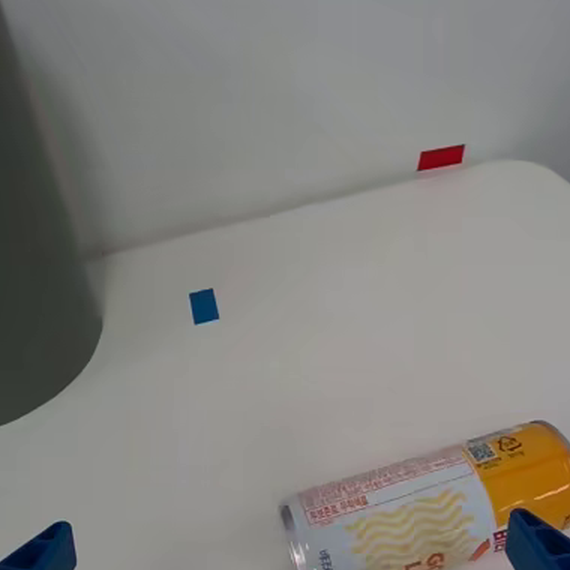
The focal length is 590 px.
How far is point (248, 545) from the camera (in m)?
0.300
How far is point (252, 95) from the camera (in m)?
0.453
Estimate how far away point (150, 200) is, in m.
0.491
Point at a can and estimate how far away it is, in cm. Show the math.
Location: (437, 516)
Endpoints: (418, 457), (453, 567)
Size in the image = sqrt((453 - 418)**2 + (567 - 457)**2) = 115 px
Real size ~ 5.0 cm
Distance = focal length * real size / size in the image = 590 * 5.0 / 115 = 25.7 cm
